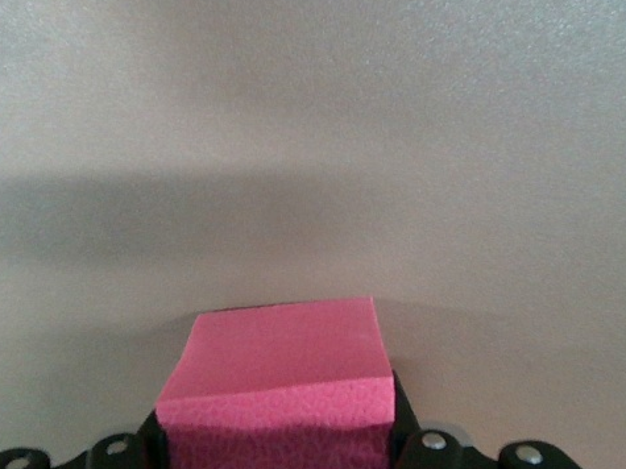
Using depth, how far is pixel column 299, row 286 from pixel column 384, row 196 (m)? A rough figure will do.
0.04 metres

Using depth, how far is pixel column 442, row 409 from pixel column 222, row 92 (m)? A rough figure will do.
0.13 metres

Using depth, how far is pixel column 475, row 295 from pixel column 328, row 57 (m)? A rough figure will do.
0.09 metres

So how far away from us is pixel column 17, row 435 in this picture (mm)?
205 millimetres

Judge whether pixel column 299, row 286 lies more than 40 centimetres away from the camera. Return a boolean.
false

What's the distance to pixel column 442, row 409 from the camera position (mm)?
185 millimetres

